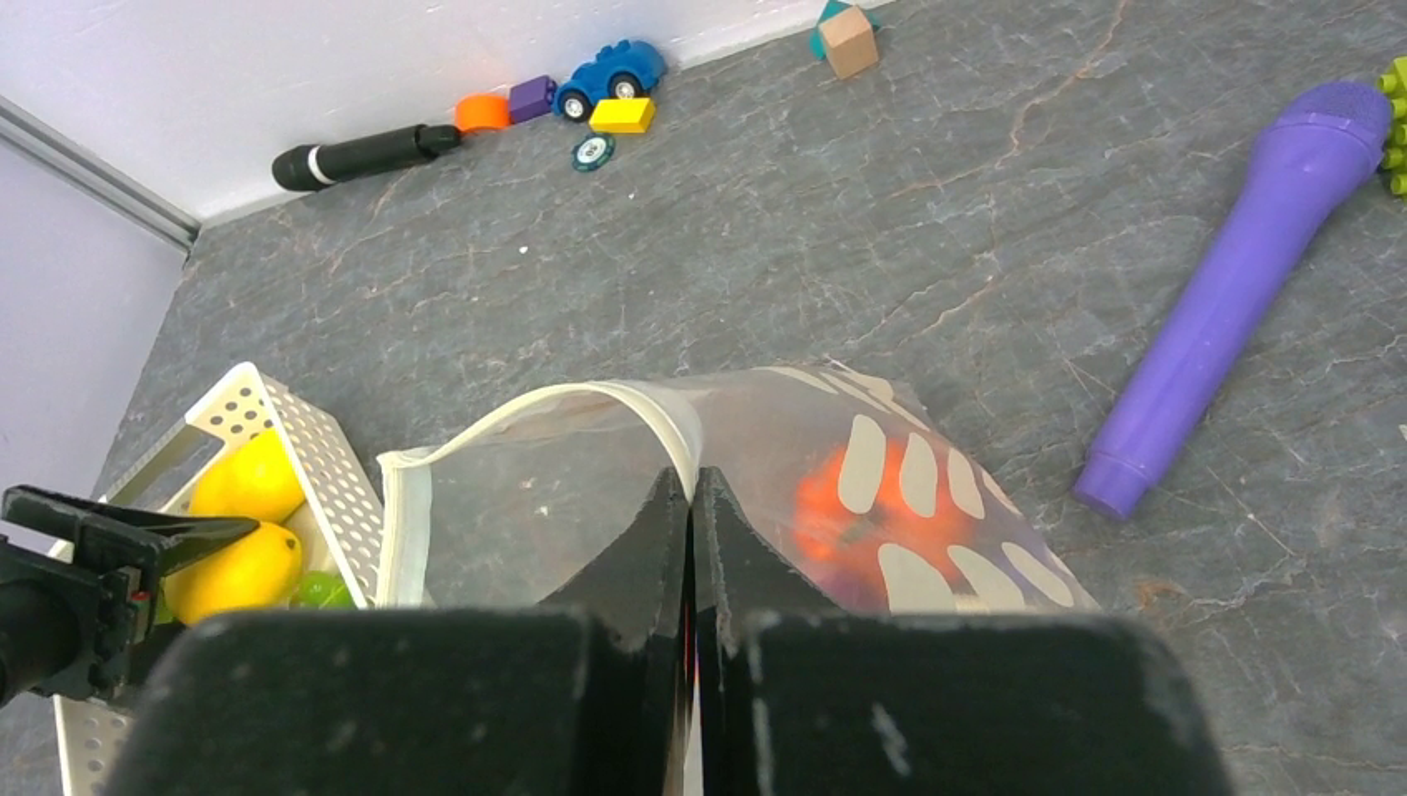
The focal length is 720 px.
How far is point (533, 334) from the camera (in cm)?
52.7
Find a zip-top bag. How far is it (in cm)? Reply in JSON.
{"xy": [550, 499], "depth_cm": 20.2}
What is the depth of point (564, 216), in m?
0.568
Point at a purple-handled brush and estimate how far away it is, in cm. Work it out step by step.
Position in the image: (1245, 299)
Opposite edges: (1079, 496), (1367, 82)
Size in the image = √((1367 − 1079)² + (496 − 82)²) = 504 px
Real size ≈ 23.2 cm
Depth = focal length × real size ÷ size in the image = 720 × 23.2 ÷ 504 = 33.1 cm
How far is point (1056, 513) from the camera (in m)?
0.342
